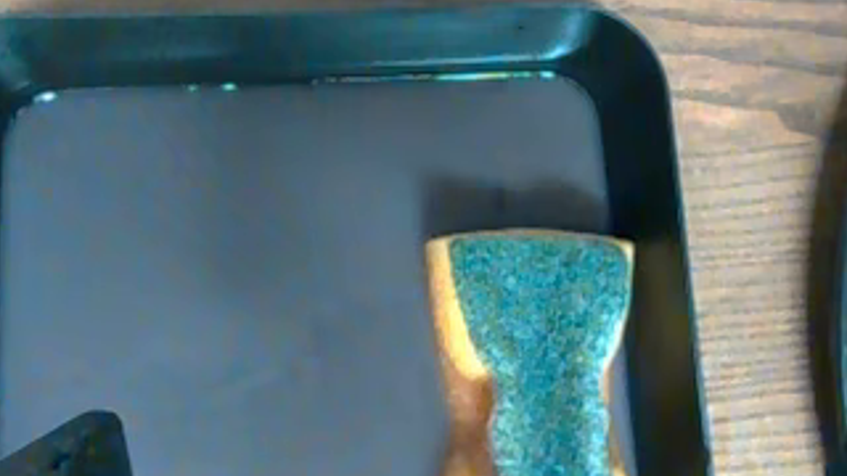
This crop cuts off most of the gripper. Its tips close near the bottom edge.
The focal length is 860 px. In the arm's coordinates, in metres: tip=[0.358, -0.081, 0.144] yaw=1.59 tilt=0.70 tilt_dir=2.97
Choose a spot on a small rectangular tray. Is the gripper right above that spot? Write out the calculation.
Small rectangular tray: pixel (160, 339)
Where the gripper would land: (393, 399)
Gap right in the image ≈ -0.064 m
Gap up in the image ≈ 0.015 m
Image right, in the arm's axes = (cos(yaw), sin(yaw)) = (cos(1.59), sin(1.59)) = (-0.019, 1.000)
Image up, in the arm's axes = (-sin(yaw), cos(yaw)) = (-1.000, -0.019)
Move = gap right * image right + gap up * image up = -0.064 * (-0.019, 1.000) + 0.015 * (-1.000, -0.019) = (-0.014, -0.064) m
New position = tip + move = (0.358, -0.081) + (-0.014, -0.064) = (0.344, -0.145) m
Length of the move = sqrt((-0.014)^2 + (-0.064)^2) = 0.066 m
Lined up (within 0.02 m)? 0.066 >= 0.02, so no
